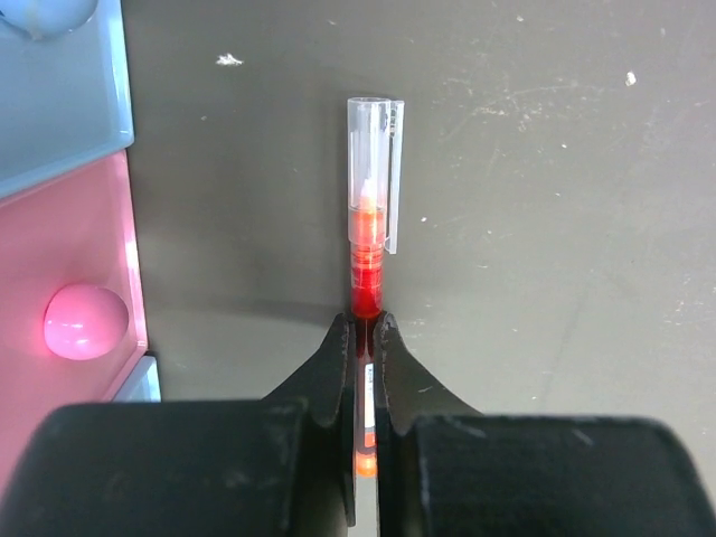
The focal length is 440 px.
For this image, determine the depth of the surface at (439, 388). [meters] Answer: The surface at (439, 388) sits about 0.083 m away.
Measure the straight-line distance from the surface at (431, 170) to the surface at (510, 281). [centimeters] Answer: Approximately 4.6 cm.
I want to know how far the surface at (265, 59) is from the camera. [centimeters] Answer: The depth is 11.3 cm.
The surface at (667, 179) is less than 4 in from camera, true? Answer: no
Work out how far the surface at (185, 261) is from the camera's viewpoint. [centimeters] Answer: About 14.0 cm.
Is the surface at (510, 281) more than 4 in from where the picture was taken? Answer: yes
